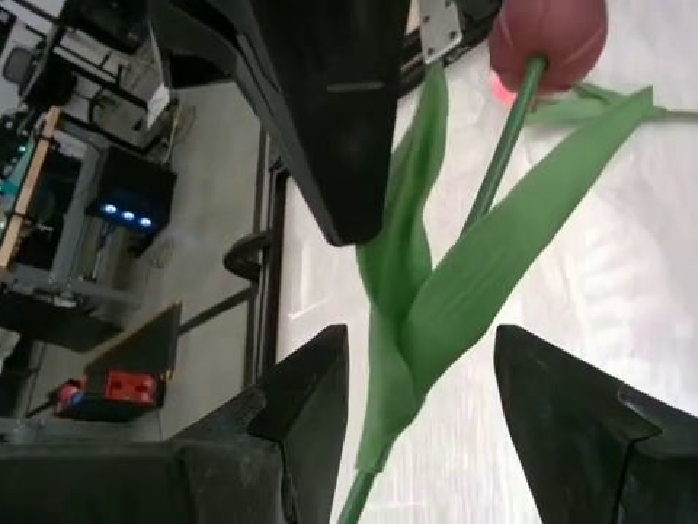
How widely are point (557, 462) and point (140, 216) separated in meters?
3.595

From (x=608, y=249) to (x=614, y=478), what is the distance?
31.7 centimetres

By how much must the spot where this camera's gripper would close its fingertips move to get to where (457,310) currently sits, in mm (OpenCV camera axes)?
(9, -8, 3)

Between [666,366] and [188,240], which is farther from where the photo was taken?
[188,240]

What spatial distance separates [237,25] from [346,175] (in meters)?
0.040

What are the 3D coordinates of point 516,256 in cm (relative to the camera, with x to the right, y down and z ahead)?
(4.0, -0.1, 11.0)

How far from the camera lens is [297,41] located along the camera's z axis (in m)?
0.100

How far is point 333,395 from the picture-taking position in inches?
3.45

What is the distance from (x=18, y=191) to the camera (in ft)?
9.765

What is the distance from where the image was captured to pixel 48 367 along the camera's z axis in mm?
4333

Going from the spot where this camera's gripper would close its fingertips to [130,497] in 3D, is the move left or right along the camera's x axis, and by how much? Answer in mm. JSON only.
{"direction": "left", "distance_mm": 34}

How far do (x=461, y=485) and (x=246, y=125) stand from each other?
9.623 feet

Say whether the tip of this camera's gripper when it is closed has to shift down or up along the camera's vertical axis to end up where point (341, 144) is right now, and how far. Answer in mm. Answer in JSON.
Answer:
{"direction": "up", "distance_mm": 47}

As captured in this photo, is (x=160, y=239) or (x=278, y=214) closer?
(x=278, y=214)

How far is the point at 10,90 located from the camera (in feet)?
12.707

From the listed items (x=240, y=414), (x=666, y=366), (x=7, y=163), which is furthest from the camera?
(x=7, y=163)

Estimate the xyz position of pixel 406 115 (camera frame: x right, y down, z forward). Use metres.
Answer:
(0.068, -0.171, 0.551)

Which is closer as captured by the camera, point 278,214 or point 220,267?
point 278,214

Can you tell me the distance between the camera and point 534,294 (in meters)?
0.365

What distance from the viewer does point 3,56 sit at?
331.3cm

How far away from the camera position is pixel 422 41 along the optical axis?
543mm

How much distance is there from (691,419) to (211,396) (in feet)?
7.894

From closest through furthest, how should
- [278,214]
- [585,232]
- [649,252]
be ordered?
[649,252] < [585,232] < [278,214]

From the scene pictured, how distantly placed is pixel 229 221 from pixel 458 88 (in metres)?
2.388

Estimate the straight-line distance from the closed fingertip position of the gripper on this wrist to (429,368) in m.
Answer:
0.008

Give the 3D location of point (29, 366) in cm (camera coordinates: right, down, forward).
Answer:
(-303.7, 99.2, 463.8)

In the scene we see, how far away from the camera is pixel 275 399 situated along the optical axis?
0.232 ft
